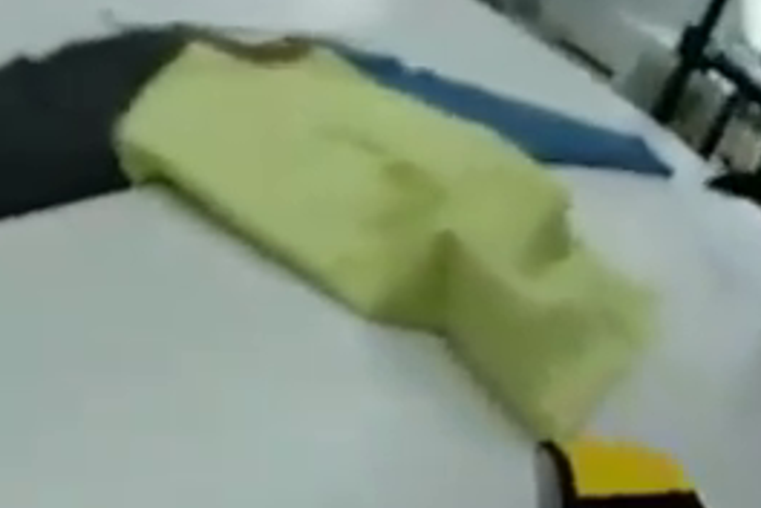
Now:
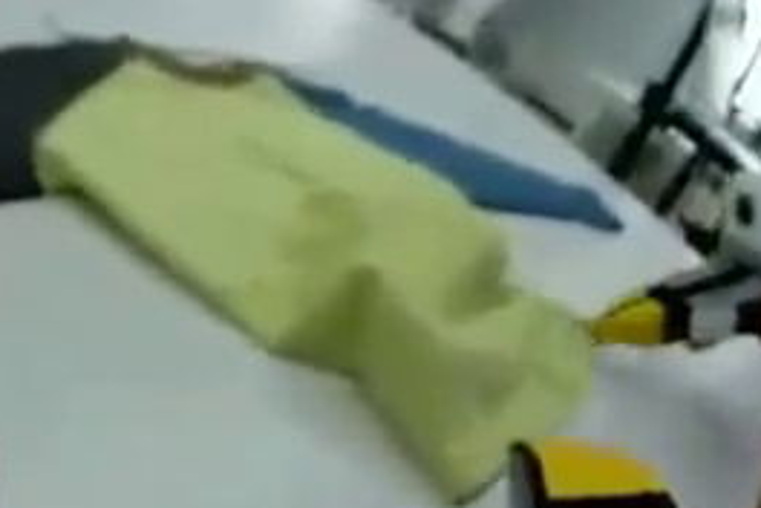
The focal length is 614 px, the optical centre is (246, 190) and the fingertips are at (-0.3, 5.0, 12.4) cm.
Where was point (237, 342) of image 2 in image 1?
[333, 313]
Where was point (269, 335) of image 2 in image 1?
[364, 305]
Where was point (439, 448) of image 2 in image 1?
[529, 402]
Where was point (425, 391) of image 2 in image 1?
[511, 346]
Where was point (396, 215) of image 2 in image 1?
[466, 178]
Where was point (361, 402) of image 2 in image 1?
[454, 361]
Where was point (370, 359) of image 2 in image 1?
[459, 319]
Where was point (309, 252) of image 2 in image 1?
[392, 222]
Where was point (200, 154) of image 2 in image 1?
[273, 133]
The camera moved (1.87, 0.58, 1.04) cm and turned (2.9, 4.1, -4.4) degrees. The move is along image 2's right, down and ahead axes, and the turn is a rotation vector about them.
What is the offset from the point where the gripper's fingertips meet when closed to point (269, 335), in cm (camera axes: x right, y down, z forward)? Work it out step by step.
Same point in image 1: (364, 305)
Lens distortion: small
Corrected for the turn = (364, 305) rotated by (-2.9, -4.1, 4.4) degrees = (310, 343)
Disparity in x = 310 - 269 = 41 px
Pixels from centre = 310 - 246 = 64 px
Depth = (focal length * move right - pixels from centre * move ahead) / disparity = (614 * 1.87 - 64 * 1.04) / 41 = (1148.18 - 66.56) / 41 = 1081.62 / 41 = 26.4 cm
Right of the camera = (x - centre x) * depth / focal length = (269 - 246) * 26.4 / 614 = 1.0 cm
Down from the camera = (y - centre y) * depth / focal length = (335 - 190) * 26.4 / 614 = 6.2 cm
From the fingertips = (right, down, depth) - fingertips = (1.0, 6.2, 26.4) - (-0.3, 5.0, 12.4) = (1.3, 1.2, 14.0) cm
Between the fingers? no
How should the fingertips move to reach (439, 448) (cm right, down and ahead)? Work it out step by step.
Same point in image 1: (529, 402)
Lens distortion: too large to triangulate
Depth ≈ 23.0 cm
Right of the camera ≈ 8.0 cm
Down from the camera ≈ 10.7 cm
From the fingertips = (right, down, depth) - fingertips = (8.0, 10.7, 23.0) - (-0.3, 5.0, 12.4) = (8.3, 5.7, 10.6) cm
Between the fingers? no
